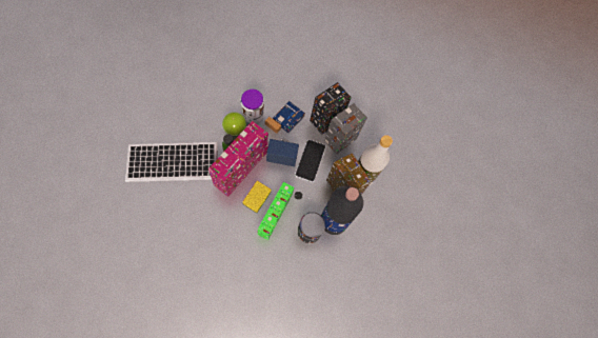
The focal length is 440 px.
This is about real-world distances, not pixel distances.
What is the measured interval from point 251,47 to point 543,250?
1164mm

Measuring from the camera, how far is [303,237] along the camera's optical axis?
1.34 meters

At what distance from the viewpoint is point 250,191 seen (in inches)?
55.66

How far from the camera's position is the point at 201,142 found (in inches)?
57.73

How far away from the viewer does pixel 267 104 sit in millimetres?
1549

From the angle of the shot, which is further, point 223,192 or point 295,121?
point 295,121

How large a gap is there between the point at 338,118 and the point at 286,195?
0.925 ft

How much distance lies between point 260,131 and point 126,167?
1.546 feet

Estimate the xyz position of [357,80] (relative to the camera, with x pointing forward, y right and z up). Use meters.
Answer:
(1.609, 0.208, 0.320)

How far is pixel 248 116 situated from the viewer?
146.5 centimetres

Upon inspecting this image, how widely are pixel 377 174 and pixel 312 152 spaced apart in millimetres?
242

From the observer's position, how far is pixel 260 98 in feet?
4.68

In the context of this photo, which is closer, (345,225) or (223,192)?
(345,225)

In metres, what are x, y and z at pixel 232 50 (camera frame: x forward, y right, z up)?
(1.613, -0.250, 0.445)

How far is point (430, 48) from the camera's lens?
1.68m

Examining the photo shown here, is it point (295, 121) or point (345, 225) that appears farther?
point (295, 121)

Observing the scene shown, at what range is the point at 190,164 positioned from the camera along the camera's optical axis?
1.43 m
